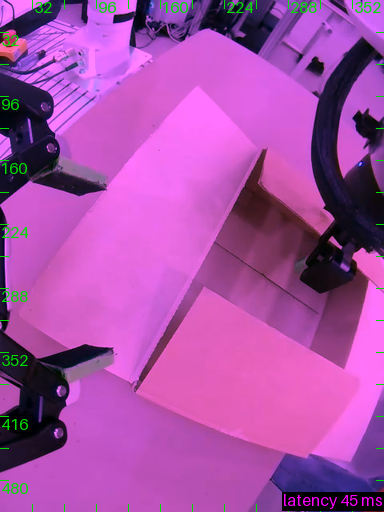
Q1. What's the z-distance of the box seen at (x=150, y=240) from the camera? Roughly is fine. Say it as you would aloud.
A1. Eleven inches

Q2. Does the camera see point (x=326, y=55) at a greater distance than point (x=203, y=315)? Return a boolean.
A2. True

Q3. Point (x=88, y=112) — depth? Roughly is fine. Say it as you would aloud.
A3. Seventeen inches

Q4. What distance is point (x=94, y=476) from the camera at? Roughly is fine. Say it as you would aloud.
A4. Twelve inches

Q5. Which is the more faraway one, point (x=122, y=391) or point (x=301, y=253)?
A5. Point (x=301, y=253)

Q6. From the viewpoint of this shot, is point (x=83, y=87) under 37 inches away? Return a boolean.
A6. True

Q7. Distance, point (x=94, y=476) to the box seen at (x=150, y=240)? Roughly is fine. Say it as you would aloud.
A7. Thirteen inches

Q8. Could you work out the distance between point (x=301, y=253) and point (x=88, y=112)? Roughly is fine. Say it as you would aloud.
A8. Eighteen inches

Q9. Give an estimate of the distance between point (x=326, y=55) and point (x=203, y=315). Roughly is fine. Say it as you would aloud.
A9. One hundred twenty-one inches

